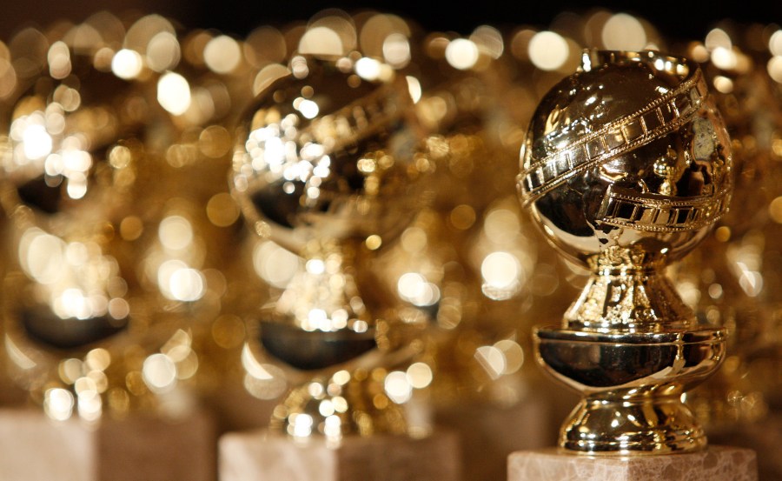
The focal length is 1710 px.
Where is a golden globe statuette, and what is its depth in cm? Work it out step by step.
Location: (332, 306)
Endpoints: (328, 59), (335, 470)
Size in the image = sqrt((335 - 328)^2 + (470 - 59)^2) = 411 px
Physical size ≈ 19.6 cm
Distance = focal length * physical size / size in the image = 1710 * 19.6 / 411 = 81.5 cm
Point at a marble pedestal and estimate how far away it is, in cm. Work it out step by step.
Location: (634, 465)
Endpoints: (507, 467), (756, 465)
Size in the image = sqrt((756 - 507)^2 + (467 - 465)^2) = 249 px
Physical size ≈ 10.2 cm
Distance = focal length * physical size / size in the image = 1710 * 10.2 / 249 = 70.0 cm
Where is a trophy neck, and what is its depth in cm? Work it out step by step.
Location: (628, 300)
Endpoints: (576, 300), (692, 312)
Size in the image = sqrt((692 - 576)^2 + (312 - 300)^2) = 117 px
Physical size ≈ 4.9 cm
Distance = focal length * physical size / size in the image = 1710 * 4.9 / 117 = 71.6 cm
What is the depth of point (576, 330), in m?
0.713
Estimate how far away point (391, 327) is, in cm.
83.4
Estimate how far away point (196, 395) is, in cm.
108.6
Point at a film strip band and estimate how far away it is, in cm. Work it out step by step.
Location: (616, 137)
Endpoints: (520, 190), (706, 87)
Size in the image = sqrt((706 - 520)^2 + (190 - 87)^2) = 213 px
Physical size ≈ 8.5 cm
Distance = focal length * physical size / size in the image = 1710 * 8.5 / 213 = 68.2 cm
